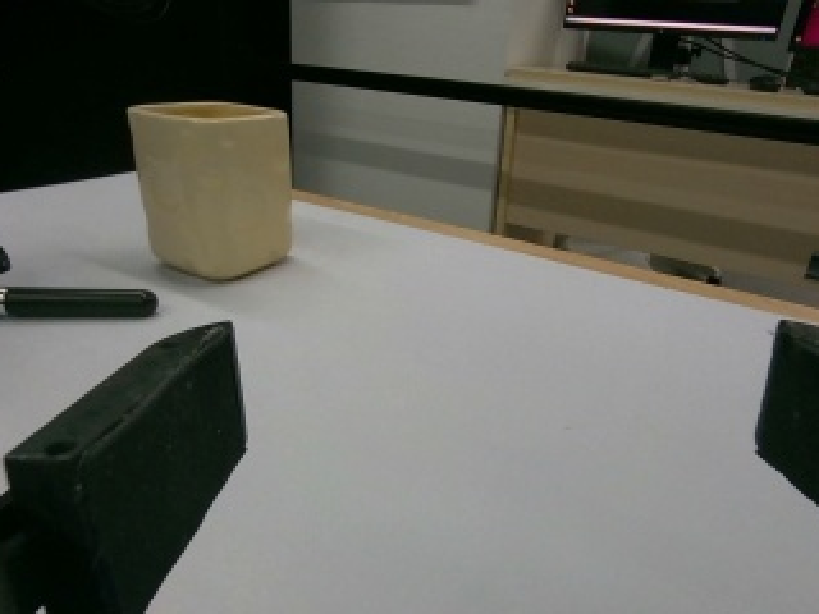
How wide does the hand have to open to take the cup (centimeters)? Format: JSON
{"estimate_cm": 9.8}

